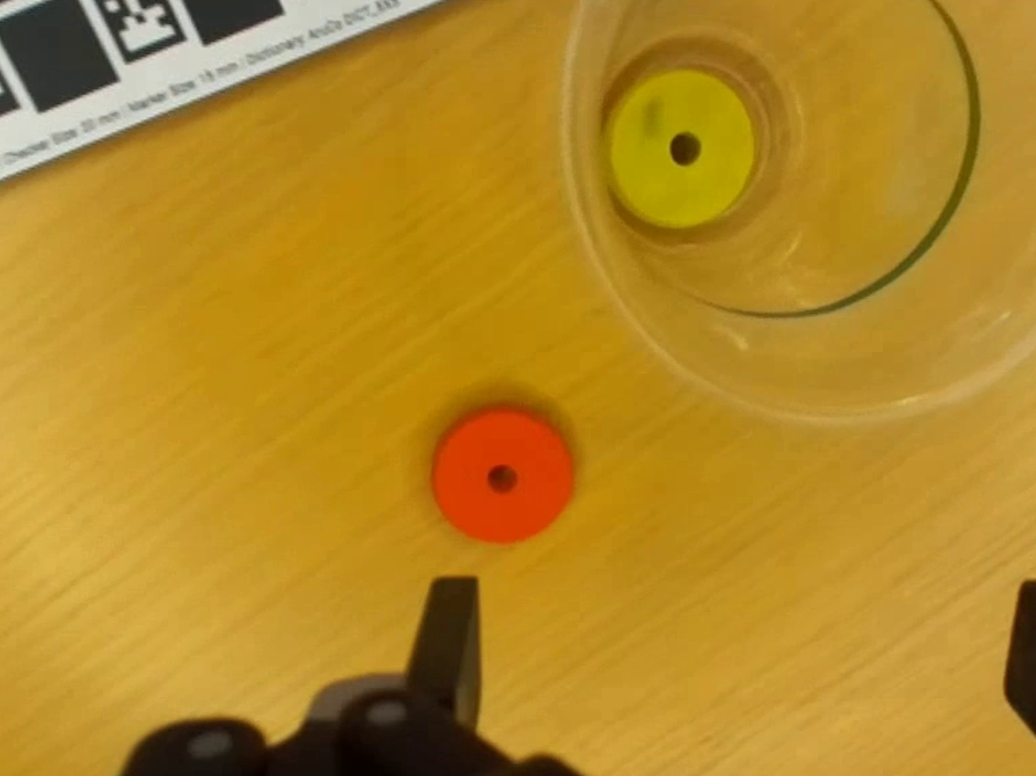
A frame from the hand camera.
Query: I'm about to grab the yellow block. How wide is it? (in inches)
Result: Maybe 1.5 in.
